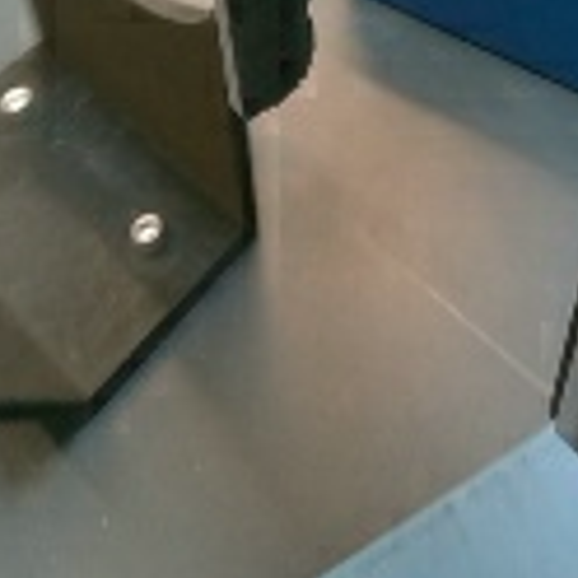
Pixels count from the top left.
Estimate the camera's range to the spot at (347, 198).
It's 0.276 m away.
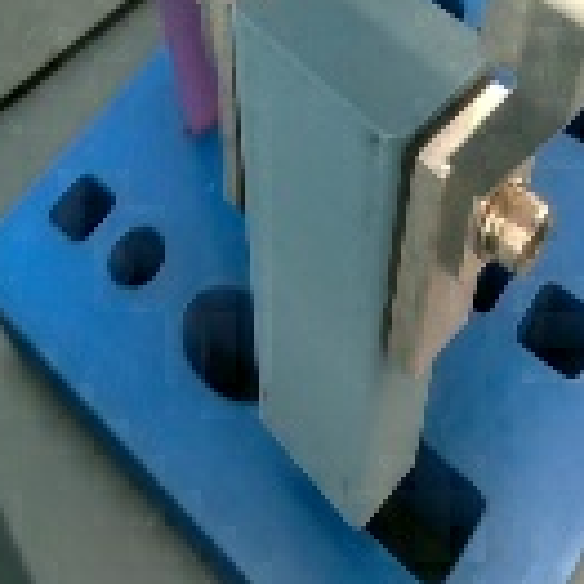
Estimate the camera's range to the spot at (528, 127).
It's 0.108 m away.
